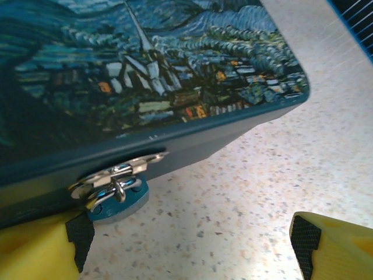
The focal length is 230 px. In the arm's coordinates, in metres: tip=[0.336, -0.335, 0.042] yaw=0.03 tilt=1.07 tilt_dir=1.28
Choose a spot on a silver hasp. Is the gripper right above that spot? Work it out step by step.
Silver hasp: pixel (125, 169)
Where the gripper would land: (161, 231)
Error right in the picture ≈ -0.034 m
Error up in the picture ≈ 0.008 m
Picture right, in the arm's axes = (cos(yaw), sin(yaw)) = (cos(0.03), sin(0.03)) = (1.000, 0.030)
Picture up, in the arm's axes = (-sin(yaw), cos(yaw)) = (-0.030, 1.000)
Move = error right × picture right + error up × picture up = -0.034 × (1.000, 0.030) + 0.008 × (-0.030, 1.000) = (-0.034, 0.007) m
New position = tip + move = (0.336, -0.335) + (-0.034, 0.007) = (0.302, -0.328) m
Length of the move = √((-0.034)² + 0.007²) = 0.035 m
Lined up (within 0.02 m)? 0.035 ≥ 0.02, so no
